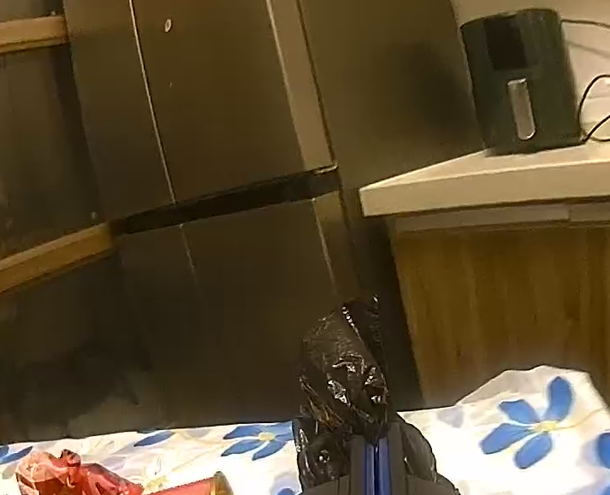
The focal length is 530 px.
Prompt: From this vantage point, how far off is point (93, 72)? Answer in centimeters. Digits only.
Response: 115

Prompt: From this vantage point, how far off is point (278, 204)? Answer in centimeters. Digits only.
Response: 87

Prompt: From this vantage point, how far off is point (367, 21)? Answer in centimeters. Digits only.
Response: 95

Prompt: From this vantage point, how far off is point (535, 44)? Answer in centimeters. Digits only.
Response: 95

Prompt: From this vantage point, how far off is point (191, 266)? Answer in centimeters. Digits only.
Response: 108

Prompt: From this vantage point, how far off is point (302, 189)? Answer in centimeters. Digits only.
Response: 83

